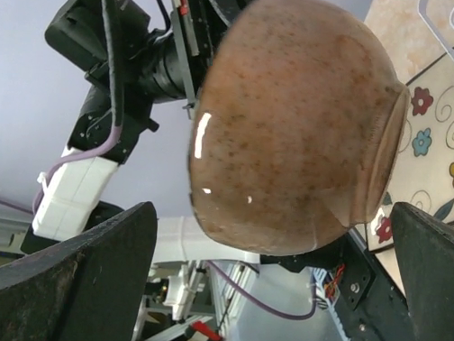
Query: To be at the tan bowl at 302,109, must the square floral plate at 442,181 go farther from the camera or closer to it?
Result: closer
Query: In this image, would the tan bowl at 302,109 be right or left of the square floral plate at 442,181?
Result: left
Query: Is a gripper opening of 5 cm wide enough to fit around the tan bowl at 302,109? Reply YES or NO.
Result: NO
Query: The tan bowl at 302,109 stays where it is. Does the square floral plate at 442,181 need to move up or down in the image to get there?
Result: up
